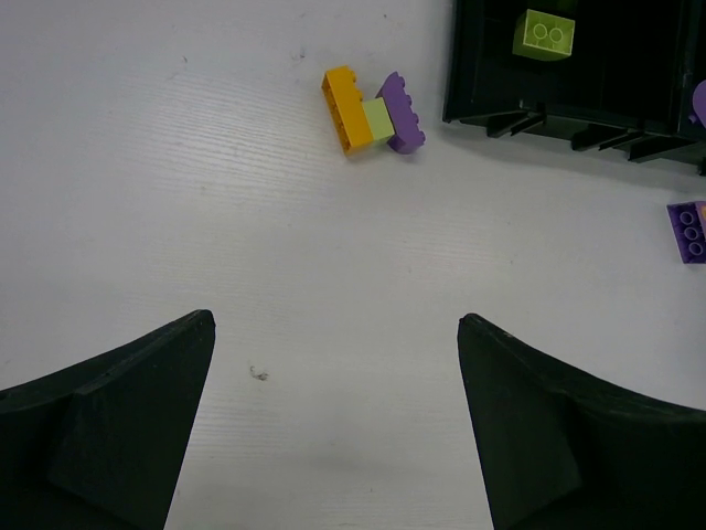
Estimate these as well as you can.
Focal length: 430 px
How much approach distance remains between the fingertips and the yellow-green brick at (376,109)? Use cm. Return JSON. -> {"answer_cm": 23.8}
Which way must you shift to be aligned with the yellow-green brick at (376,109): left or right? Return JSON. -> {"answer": "right"}
